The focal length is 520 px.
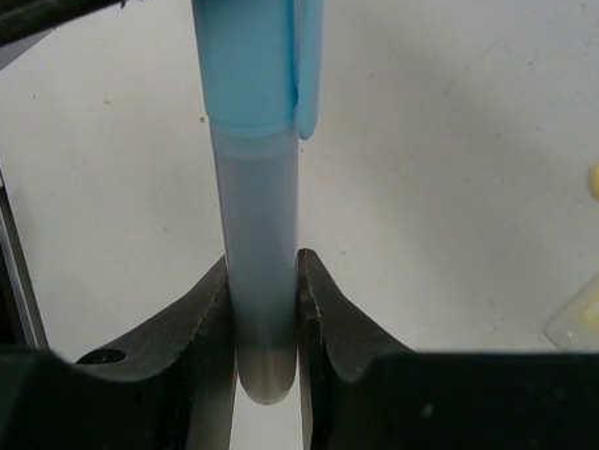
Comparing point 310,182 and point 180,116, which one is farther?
point 180,116

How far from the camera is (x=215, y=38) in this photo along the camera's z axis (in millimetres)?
77

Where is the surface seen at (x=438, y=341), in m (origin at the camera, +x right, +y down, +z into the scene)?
(0.088, 0.073, 0.331)

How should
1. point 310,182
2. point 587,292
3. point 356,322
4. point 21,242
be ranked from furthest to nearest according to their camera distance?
1. point 21,242
2. point 310,182
3. point 587,292
4. point 356,322

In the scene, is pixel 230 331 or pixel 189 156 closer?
pixel 230 331

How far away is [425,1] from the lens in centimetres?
42.7

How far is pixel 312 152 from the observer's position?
411 mm

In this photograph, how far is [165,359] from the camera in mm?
72

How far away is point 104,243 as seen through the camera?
44.8 centimetres

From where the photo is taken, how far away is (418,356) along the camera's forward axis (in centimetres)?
3.5

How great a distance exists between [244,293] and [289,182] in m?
0.026

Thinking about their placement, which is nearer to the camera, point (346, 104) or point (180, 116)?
point (346, 104)

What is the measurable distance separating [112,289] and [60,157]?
0.541 feet

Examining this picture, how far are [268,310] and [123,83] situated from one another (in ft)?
1.535

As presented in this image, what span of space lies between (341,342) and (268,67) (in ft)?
0.147

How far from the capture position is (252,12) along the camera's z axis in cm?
7.5

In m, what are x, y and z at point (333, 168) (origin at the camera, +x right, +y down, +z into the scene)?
(0.026, -0.044, 0.400)

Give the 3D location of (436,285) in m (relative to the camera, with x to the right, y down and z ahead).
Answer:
(0.090, 0.040, 0.343)

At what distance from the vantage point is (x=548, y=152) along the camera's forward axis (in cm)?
35.0

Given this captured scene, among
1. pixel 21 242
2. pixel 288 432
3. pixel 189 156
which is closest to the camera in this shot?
pixel 288 432

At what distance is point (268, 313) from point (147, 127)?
41.1 centimetres

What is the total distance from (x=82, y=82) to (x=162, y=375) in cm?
54.6

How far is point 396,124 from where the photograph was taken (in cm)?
39.5
